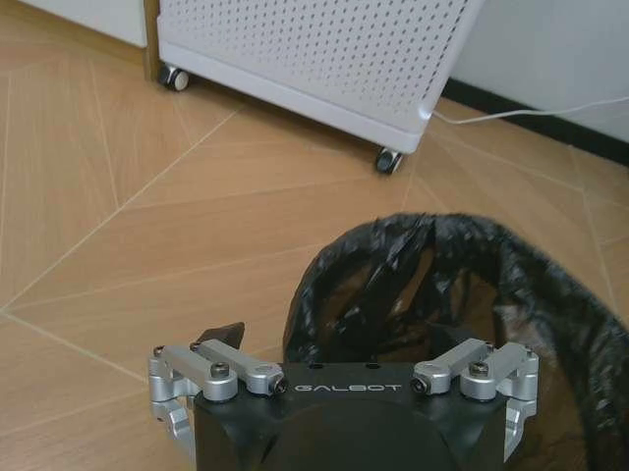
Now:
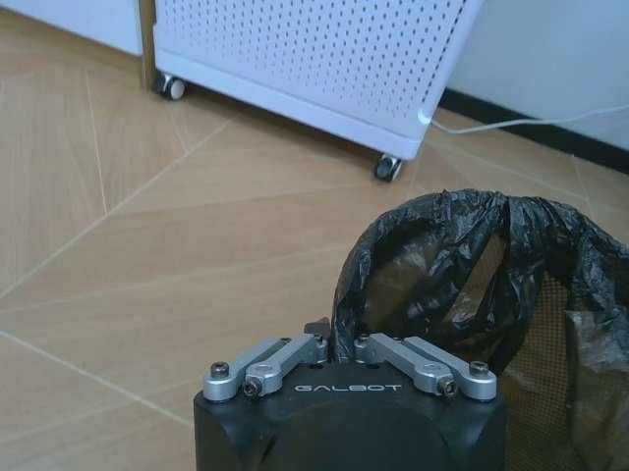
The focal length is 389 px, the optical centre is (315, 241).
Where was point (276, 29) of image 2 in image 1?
[280, 24]
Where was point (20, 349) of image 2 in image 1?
[46, 340]
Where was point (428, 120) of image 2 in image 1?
[429, 115]
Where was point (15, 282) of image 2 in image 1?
[37, 276]
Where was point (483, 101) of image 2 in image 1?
[483, 90]
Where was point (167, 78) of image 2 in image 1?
[171, 70]
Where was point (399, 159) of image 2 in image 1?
[399, 153]
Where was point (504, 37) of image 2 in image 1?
[507, 27]
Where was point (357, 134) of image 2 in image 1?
[358, 128]
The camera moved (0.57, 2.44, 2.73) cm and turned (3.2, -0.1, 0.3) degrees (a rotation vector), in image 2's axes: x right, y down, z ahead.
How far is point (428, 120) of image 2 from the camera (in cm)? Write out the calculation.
In image 1: (429, 115)
Lens distortion: small
Without the rotation = (429, 115) rotated by (-3.2, 0.1, -0.3) degrees = (427, 138)
Disparity in y = 138 - 120 = 18 px
Pixels from centre = 138 - 241 = -103 px
Depth = (focal length * move down - pixels from centre * move ahead) / disparity = (389 * 2.44 - (-103) * 2.73) / 18 = (949.16 - (-281.19)) / 18 = 1230.35 / 18 = 68.4 cm
